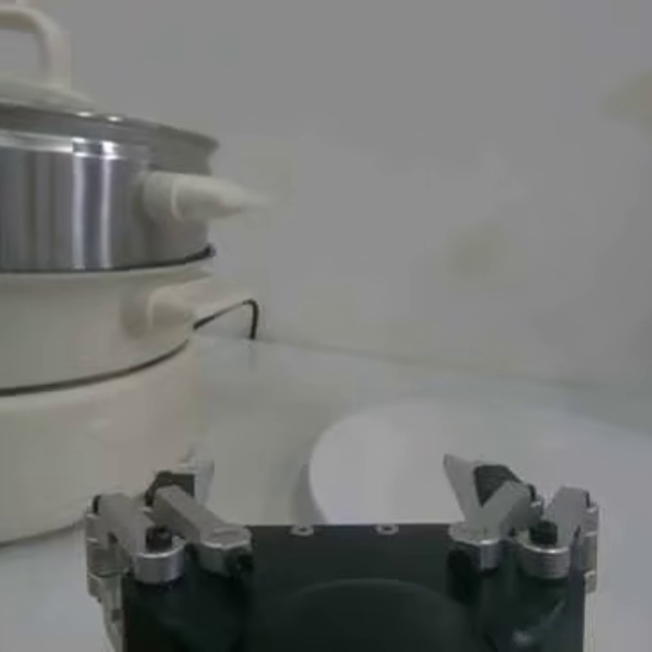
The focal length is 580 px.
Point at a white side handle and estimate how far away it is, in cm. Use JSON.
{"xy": [183, 197], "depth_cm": 28.8}
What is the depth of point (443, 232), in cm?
63.7
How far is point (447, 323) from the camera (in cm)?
66.0
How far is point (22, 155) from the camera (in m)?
0.25
